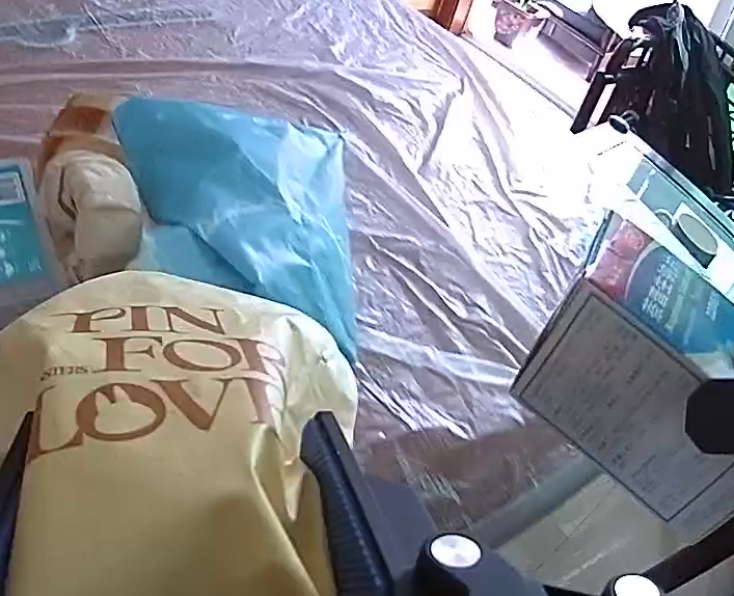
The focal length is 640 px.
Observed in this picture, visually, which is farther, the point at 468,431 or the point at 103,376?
the point at 468,431

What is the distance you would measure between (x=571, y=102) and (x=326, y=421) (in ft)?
9.296

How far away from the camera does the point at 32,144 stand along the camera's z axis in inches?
10.82

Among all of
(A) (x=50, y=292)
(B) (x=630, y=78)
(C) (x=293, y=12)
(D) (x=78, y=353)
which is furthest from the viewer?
(B) (x=630, y=78)

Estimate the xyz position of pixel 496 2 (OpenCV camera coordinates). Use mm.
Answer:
(707, -1387, 2841)

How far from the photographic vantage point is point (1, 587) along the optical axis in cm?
6.6

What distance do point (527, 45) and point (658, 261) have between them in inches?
121.79

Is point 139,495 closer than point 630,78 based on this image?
Yes

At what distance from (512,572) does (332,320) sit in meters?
0.151

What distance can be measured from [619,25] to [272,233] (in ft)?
9.853

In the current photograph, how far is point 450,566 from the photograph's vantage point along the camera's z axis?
0.078 m

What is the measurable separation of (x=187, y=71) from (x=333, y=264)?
0.205 meters

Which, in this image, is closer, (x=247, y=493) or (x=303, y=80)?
(x=247, y=493)

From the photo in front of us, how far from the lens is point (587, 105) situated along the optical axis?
1.698 m

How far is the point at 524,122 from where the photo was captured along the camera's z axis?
0.456 meters

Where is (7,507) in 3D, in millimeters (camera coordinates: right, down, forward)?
(-48, 30, 75)

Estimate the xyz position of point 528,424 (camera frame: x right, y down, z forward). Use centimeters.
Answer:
(6.9, 5.0, 25.5)

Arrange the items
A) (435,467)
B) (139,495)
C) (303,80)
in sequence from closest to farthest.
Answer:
(139,495), (435,467), (303,80)

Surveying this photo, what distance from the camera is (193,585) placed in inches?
2.91

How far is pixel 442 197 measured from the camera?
35.1 centimetres

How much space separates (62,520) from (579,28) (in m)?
3.234

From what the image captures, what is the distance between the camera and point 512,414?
0.833ft

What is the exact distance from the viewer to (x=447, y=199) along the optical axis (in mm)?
351
